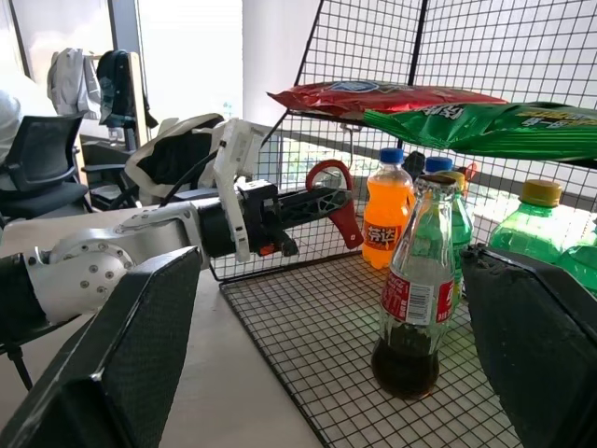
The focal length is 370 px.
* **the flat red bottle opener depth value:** 36 centimetres
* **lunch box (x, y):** no lunch box in this image
